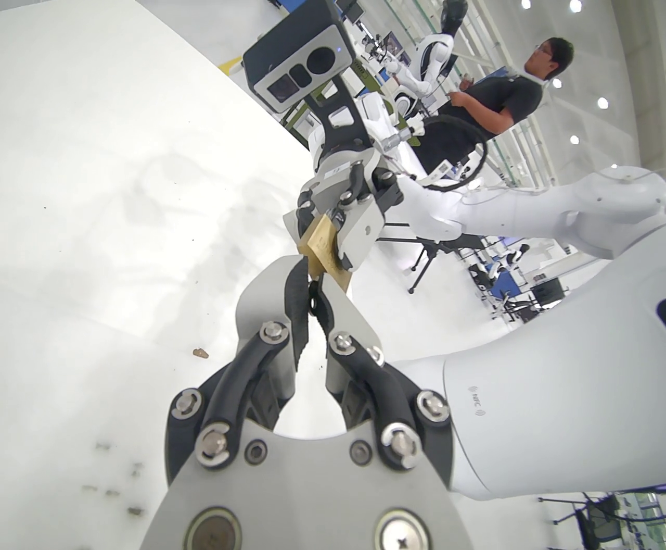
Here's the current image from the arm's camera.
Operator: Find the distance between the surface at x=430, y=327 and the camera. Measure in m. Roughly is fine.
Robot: 2.60 m
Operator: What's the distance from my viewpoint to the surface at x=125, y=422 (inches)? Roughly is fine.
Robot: 6 in
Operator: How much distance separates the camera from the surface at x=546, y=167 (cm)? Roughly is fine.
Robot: 426 cm
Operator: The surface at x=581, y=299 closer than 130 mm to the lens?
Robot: No
